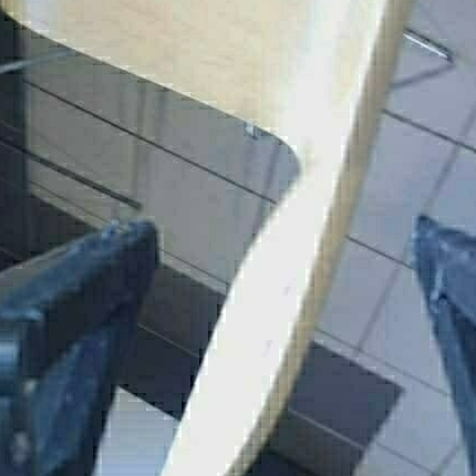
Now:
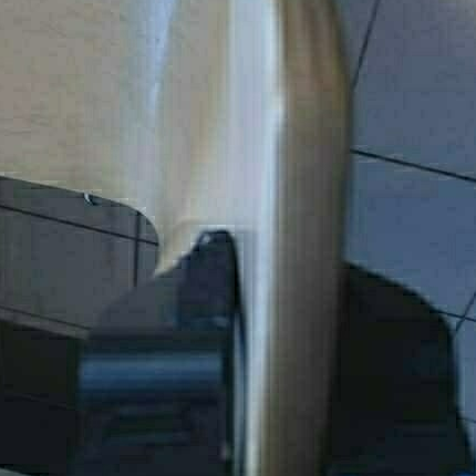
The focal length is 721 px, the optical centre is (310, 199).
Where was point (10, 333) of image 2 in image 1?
hidden
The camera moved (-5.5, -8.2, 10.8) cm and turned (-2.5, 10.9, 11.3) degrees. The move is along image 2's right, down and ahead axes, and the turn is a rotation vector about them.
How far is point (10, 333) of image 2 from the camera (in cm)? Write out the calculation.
In image 1: hidden, so can't triangulate
Depth by eye ≈ 132.6 cm
